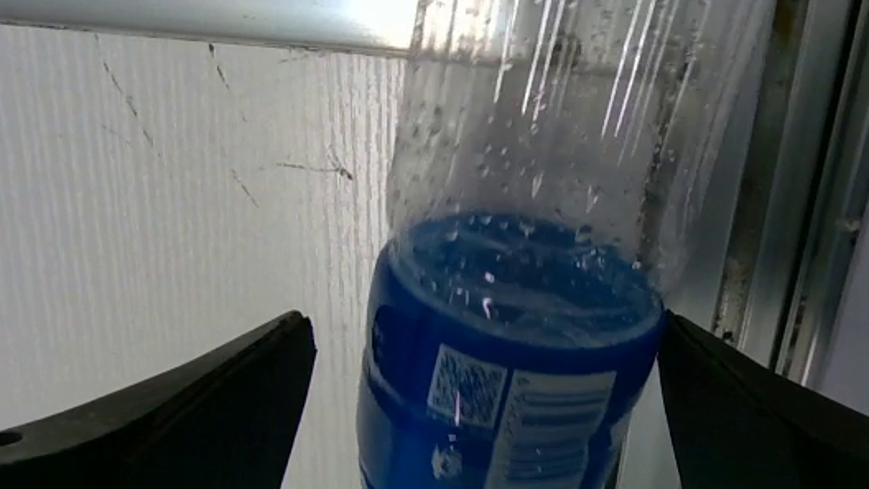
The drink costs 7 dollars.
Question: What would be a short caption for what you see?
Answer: Gripper around a plastic bottle

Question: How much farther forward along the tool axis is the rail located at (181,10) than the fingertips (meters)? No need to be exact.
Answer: It's 0.08 m.

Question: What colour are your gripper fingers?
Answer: Your gripper fingers are black.

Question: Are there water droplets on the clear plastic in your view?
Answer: Yes, there are.

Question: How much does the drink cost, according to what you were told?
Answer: The drink costs 7 dollars.

